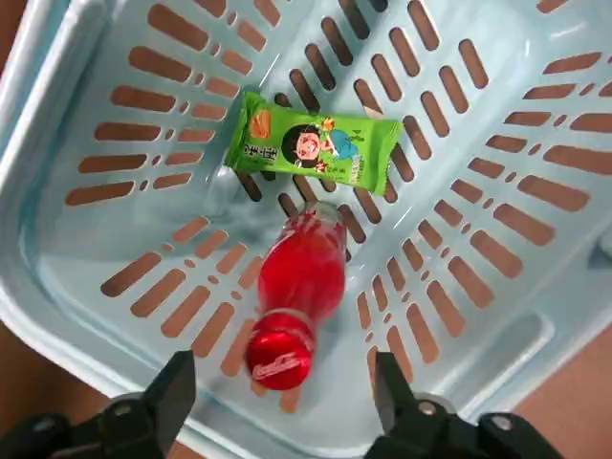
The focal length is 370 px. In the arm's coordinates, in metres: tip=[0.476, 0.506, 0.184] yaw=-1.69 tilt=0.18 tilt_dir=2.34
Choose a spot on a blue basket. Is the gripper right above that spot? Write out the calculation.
Blue basket: pixel (57, 86)
Where the gripper would land: (287, 360)
Error right in the picture ≈ -0.085 m
Error up in the picture ≈ 0.111 m
Picture right, in the arm's axes = (cos(yaw), sin(yaw)) = (cos(-1.69), sin(-1.69)) = (-0.119, -0.993)
Picture up, in the arm's axes = (-sin(yaw), cos(yaw)) = (0.993, -0.119)
Move = error right * picture right + error up * picture up = -0.085 * (-0.119, -0.993) + 0.111 * (0.993, -0.119) = (0.120, 0.071) m
New position = tip + move = (0.476, 0.506) + (0.120, 0.071) = (0.596, 0.577) m
Distance to move = sqrt(0.120^2 + 0.071^2) = 0.139 m
Lined up (within 0.02 m)? 0.139 >= 0.02, so no
